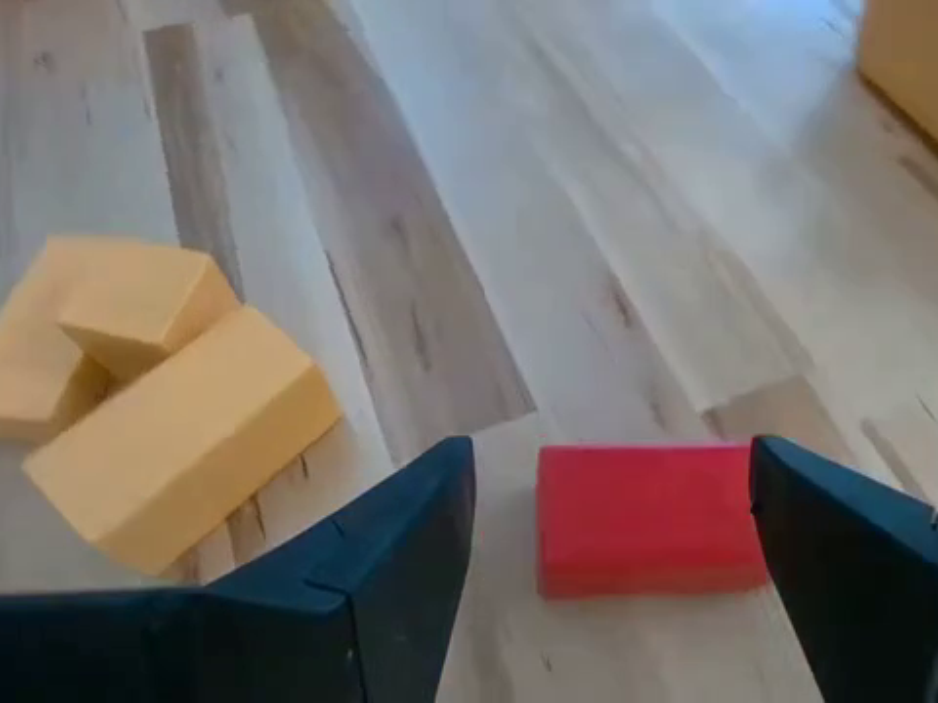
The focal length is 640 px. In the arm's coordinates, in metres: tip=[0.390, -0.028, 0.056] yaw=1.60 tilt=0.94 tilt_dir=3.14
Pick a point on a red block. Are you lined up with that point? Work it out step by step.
Red block: pixel (647, 518)
Spot straight below the gripper: (602, 530)
Offset right in the image ~ 0.010 m
Offset up in the image ~ 0.003 m
Image right, in the arm's axes = (cos(yaw), sin(yaw)) = (cos(1.60), sin(1.60)) = (-0.029, 1.000)
Image up, in the arm's axes = (-sin(yaw), cos(yaw)) = (-1.000, -0.029)
Move = offset right * image right + offset up * image up = 0.010 * (-0.029, 1.000) + 0.003 * (-1.000, -0.029) = (-0.003, 0.010) m
New position = tip + move = (0.390, -0.028) + (-0.003, 0.010) = (0.387, -0.018) m
Length of the move = sqrt((-0.003)**2 + 0.010**2) = 0.010 m
Lined up (within 0.02 m)? 0.010 < 0.02, so yes
